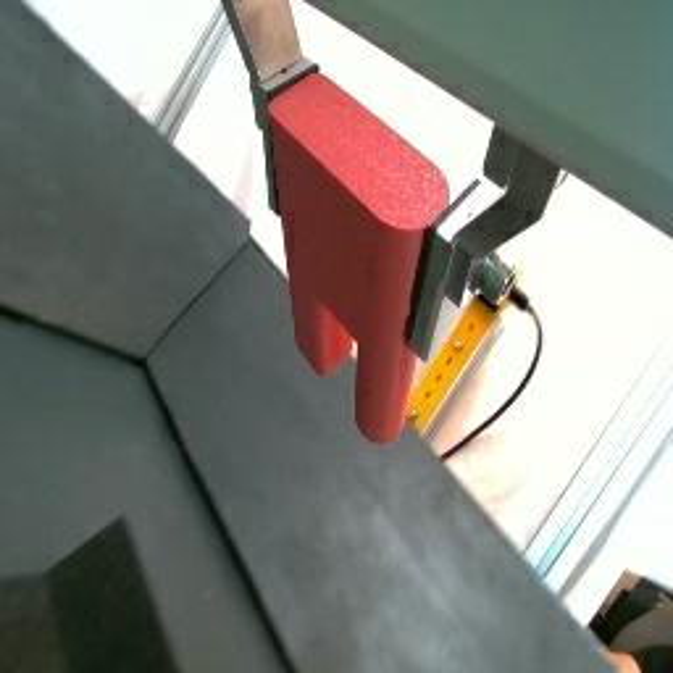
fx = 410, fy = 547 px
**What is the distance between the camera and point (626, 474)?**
383 mm

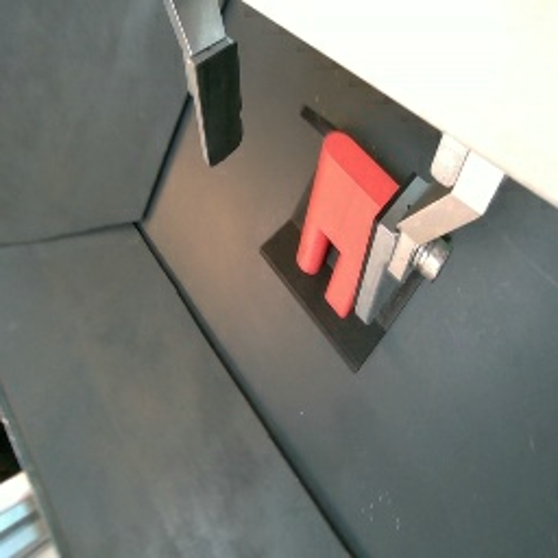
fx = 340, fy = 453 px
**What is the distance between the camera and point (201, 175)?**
393 mm

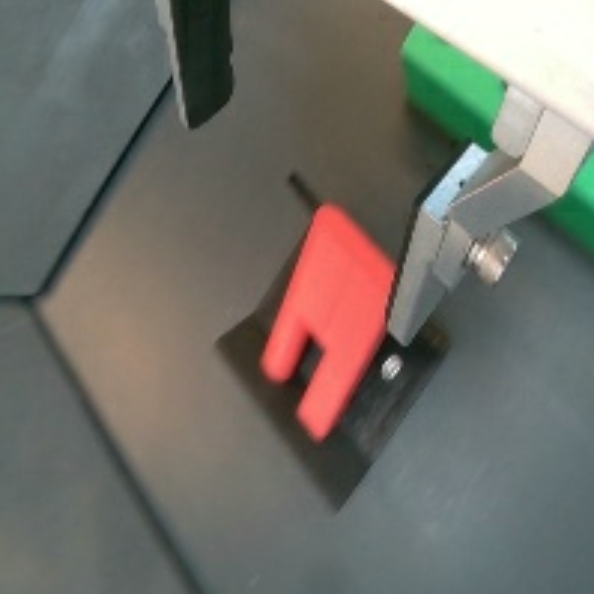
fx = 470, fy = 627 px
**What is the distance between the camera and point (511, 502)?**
302 mm

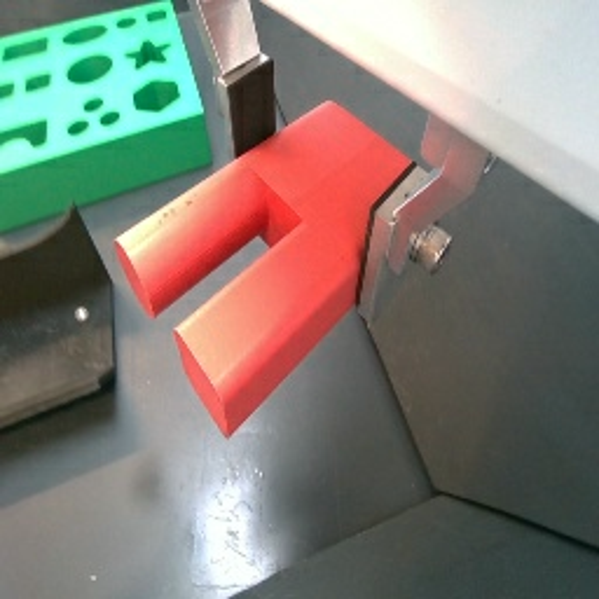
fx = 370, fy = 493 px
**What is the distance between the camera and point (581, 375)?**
190 mm

